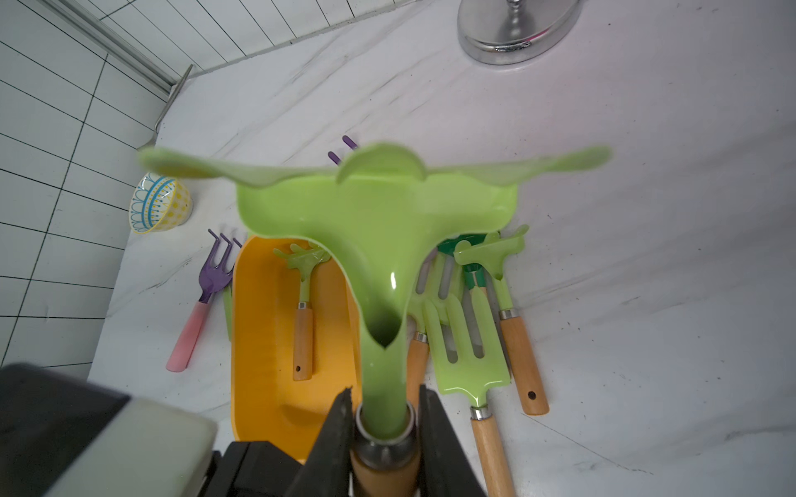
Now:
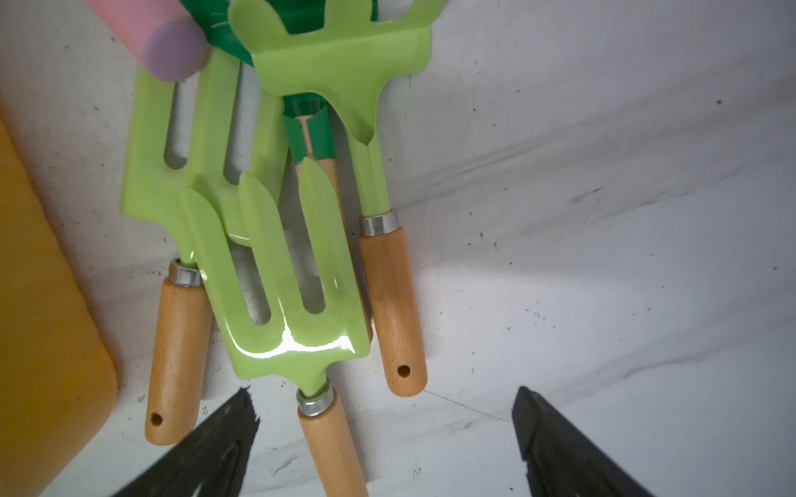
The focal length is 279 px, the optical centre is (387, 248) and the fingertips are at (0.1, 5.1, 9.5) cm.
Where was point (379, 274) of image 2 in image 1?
[511, 337]
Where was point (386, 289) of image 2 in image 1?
[515, 346]
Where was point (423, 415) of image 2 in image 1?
[554, 451]
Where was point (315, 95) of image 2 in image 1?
[476, 263]
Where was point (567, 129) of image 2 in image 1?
[605, 268]
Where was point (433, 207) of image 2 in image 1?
[537, 309]
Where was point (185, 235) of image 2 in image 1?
[422, 320]
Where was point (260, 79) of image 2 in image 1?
[455, 260]
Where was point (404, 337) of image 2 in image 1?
[528, 373]
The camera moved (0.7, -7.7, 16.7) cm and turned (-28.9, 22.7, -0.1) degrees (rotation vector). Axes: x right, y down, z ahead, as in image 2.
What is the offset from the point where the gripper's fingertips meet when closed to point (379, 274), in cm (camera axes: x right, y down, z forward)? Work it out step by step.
Same point in image 1: (511, 337)
Lens distortion: small, but non-square pixels can throw off triangulation
Estimated depth ≈ 12.6 cm
Right of the camera = (x - centre x) · depth / focal length = (379 - 387) · 12.6 / 279 = -0.4 cm
Down from the camera = (y - centre y) · depth / focal length = (274 - 248) · 12.6 / 279 = 1.2 cm
Offset = (right, down, depth) - fingertips = (-0.4, 1.2, 12.6) - (0.1, 5.1, 9.5) = (-0.5, -3.9, 3.1) cm
Between the fingers? no
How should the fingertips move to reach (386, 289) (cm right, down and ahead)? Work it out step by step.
Same point in image 1: (515, 346)
Lens distortion: small, but non-square pixels can throw off triangulation
Estimated depth ≈ 12.8 cm
Right of the camera = (x - centre x) · depth / focal length = (386 - 387) · 12.8 / 279 = 0.0 cm
Down from the camera = (y - centre y) · depth / focal length = (289 - 248) · 12.8 / 279 = 1.9 cm
Offset = (right, down, depth) - fingertips = (0.0, 1.9, 12.8) - (0.1, 5.1, 9.5) = (-0.1, -3.2, 3.3) cm
Between the fingers? no
